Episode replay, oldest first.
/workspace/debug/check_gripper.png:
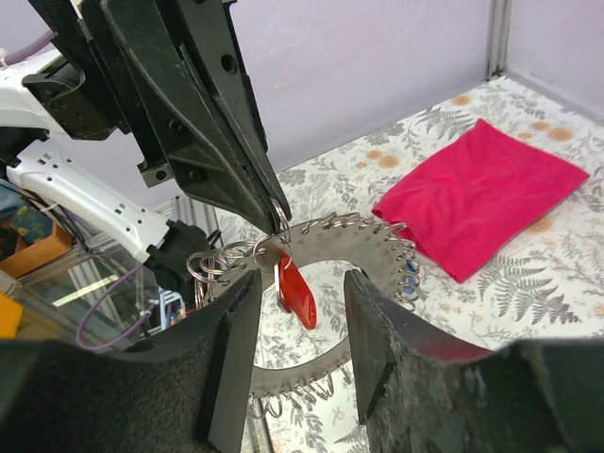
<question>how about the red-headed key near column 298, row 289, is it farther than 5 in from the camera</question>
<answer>yep</answer>
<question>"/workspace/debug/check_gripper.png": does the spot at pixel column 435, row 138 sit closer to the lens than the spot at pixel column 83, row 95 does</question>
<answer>nope</answer>
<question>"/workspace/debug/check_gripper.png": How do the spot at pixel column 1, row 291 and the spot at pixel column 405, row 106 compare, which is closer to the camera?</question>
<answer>The spot at pixel column 1, row 291.</answer>
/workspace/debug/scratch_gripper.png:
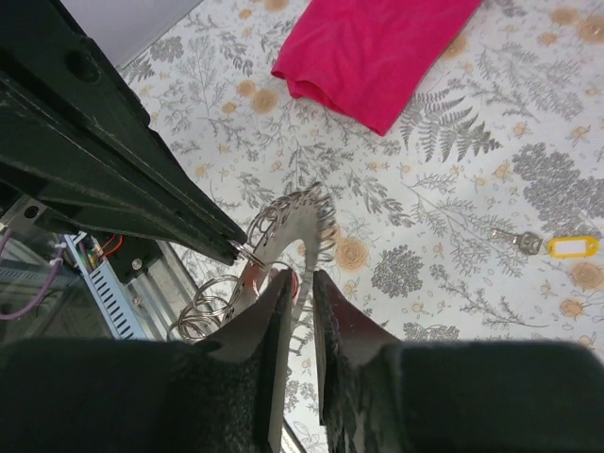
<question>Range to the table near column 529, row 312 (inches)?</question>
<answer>Maybe 15.3 in.</answer>
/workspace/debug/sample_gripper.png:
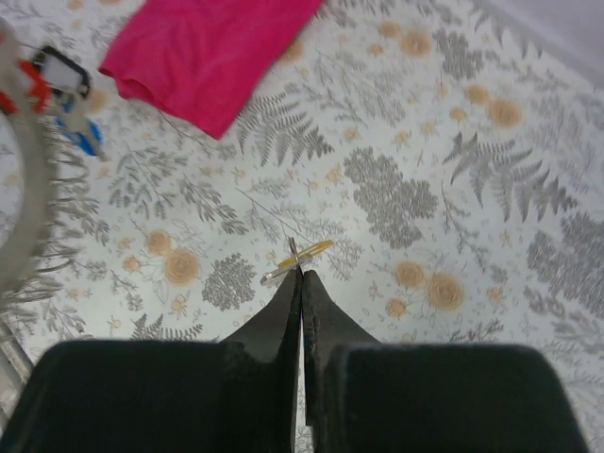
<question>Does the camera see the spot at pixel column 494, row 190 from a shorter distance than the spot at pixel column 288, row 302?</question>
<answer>nope</answer>
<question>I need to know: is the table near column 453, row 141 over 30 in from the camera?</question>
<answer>nope</answer>
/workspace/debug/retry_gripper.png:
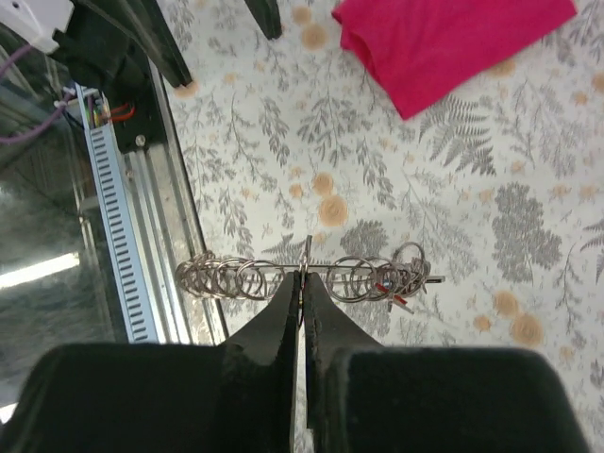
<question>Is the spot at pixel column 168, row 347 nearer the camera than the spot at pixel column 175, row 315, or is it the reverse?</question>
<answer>The spot at pixel column 168, row 347 is nearer the lens.</answer>
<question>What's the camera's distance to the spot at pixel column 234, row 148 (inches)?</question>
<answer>20.7 in from the camera.</answer>
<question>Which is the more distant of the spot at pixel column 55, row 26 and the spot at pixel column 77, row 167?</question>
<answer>The spot at pixel column 77, row 167 is deeper.</answer>
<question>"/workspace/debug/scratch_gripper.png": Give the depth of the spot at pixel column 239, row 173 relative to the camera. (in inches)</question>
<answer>Depth: 20.3 in.</answer>
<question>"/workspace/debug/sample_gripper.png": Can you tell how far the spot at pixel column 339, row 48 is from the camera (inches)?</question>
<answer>Around 19.2 in.</answer>
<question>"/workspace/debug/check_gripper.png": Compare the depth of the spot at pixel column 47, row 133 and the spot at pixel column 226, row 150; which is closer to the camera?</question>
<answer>The spot at pixel column 226, row 150 is closest.</answer>
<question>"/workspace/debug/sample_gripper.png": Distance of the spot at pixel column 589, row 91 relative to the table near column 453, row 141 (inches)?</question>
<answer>~7.5 in</answer>
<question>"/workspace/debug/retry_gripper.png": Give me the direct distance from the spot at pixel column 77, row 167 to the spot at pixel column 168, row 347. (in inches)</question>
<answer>Just about 23.9 in.</answer>
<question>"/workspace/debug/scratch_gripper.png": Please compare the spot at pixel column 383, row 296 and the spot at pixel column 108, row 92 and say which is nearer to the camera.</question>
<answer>Pretty sure it's the spot at pixel column 108, row 92.</answer>
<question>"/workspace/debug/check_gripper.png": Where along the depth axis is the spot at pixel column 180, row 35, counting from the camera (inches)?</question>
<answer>I'd say 6.6 in.</answer>
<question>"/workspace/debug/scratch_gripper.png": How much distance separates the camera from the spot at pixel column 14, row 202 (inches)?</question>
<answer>Maybe 6.0 in.</answer>
